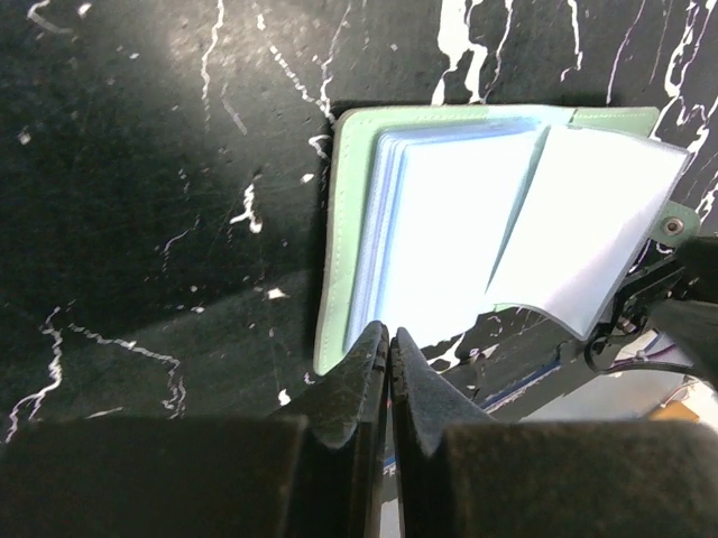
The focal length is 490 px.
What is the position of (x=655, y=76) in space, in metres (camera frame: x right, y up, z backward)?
(0.133, 0.086, -0.207)

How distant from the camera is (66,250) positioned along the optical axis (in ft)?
0.406

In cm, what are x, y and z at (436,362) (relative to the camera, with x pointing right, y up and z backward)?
(4.2, -4.9, -25.3)

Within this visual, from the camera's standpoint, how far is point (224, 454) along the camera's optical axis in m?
0.033

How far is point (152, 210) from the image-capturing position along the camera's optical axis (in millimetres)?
129

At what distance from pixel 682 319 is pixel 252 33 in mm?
189

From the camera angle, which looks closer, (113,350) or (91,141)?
(91,141)

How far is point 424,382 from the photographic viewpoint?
94 millimetres

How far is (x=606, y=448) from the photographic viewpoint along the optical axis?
0.031 metres

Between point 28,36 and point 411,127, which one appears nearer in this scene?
point 28,36

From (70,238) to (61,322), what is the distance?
2.6cm

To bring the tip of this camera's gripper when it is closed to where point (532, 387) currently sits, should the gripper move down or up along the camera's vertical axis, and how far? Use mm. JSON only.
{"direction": "down", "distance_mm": 68}

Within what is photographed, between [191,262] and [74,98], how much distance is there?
5.2 cm

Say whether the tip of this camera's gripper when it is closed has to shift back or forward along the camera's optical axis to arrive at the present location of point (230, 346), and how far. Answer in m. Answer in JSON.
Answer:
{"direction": "forward", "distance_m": 0.021}

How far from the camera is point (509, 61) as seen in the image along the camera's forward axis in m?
0.159

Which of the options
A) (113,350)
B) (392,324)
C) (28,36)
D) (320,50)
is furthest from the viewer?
(392,324)

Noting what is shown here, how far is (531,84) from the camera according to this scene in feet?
0.561

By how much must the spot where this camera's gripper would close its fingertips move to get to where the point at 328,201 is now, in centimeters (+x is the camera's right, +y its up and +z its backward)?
(-1.8, 4.1, -0.6)

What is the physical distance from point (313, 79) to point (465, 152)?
58 mm

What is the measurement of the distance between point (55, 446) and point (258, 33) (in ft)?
0.350

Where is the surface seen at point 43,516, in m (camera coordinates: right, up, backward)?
(-0.019, -0.015, -0.031)

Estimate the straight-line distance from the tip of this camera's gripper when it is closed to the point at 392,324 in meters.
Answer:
0.040

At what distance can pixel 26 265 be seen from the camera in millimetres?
121

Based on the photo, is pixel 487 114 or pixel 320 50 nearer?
pixel 320 50

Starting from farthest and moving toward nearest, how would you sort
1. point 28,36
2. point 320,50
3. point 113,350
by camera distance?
point 113,350 → point 320,50 → point 28,36

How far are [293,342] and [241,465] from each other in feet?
0.509

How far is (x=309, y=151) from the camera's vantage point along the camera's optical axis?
0.464 ft
